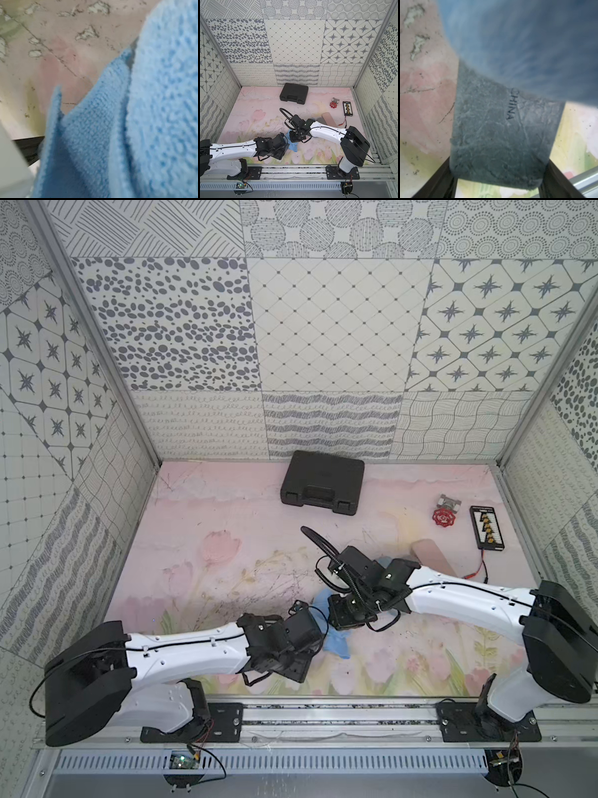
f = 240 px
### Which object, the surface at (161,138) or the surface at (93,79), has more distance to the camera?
The surface at (93,79) is further.

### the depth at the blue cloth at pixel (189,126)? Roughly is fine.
The blue cloth at pixel (189,126) sits about 0.05m away.

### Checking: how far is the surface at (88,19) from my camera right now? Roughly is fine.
Around 0.18m.

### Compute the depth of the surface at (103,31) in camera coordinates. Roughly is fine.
That's 0.17m.

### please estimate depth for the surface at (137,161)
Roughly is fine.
I'd estimate 0.06m.

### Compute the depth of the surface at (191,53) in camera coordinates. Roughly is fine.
0.06m or so.

